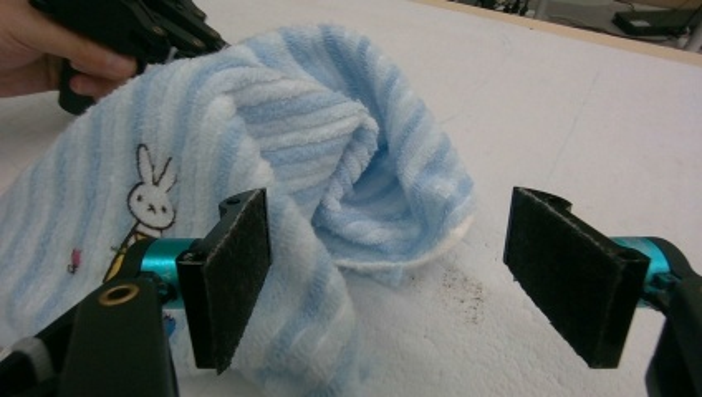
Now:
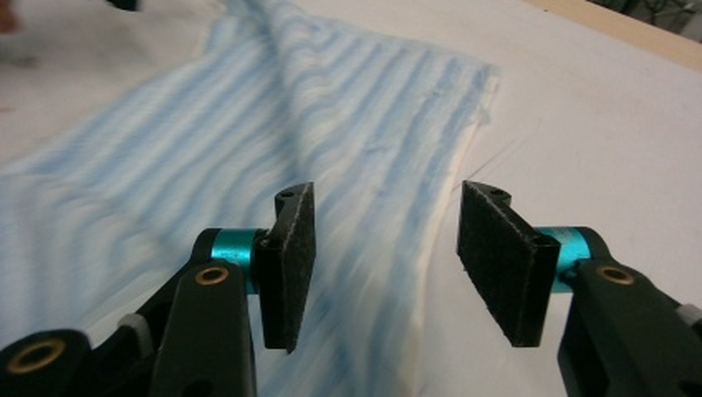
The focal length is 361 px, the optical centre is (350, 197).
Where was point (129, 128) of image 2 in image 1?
hidden
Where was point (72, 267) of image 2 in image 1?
[54, 140]
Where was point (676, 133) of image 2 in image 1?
[427, 33]
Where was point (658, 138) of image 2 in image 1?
[417, 36]
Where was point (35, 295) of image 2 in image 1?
[31, 155]
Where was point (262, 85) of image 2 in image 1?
hidden
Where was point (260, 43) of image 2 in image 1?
hidden
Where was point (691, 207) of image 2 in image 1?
[429, 60]
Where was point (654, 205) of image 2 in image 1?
[411, 62]
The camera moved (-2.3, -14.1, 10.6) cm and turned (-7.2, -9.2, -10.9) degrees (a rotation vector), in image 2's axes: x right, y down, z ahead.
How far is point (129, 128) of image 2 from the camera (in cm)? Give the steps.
In image 1: hidden, so can't triangulate
Depth by eye ≈ 21.9 cm
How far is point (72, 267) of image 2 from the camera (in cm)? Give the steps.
In image 1: (54, 140)
Lens distortion: small
Without the rotation = (54, 140) rotated by (7.2, 9.2, 10.9) degrees = (150, 55)
Parallax in y = 55 - 267 = -212 px
Pixels from centre = 55 - 197 = -142 px
Depth = (focal length × move down - pixels from centre × move ahead) / parallax = (361 × (-14.1) - (-142) × 10.6) / (-212) = (-5090.1 - (-1505.2)) / (-212) = -3584.9 / (-212) = 16.9 cm
